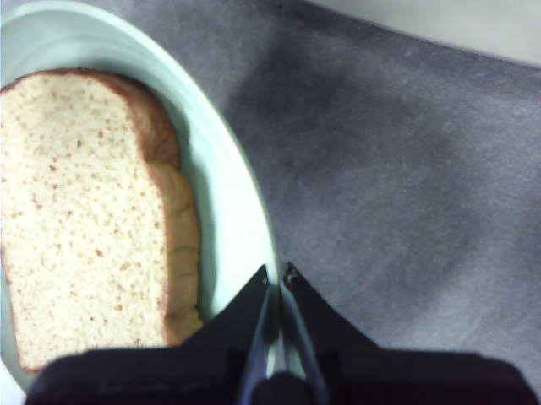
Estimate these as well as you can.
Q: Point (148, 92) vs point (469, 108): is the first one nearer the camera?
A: Yes
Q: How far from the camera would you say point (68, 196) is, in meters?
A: 0.162
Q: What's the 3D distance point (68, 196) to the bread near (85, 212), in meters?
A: 0.011
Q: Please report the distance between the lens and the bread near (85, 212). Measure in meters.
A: 0.160
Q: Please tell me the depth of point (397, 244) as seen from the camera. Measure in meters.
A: 0.228
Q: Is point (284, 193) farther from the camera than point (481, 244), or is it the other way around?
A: point (284, 193)
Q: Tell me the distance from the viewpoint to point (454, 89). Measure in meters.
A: 0.226
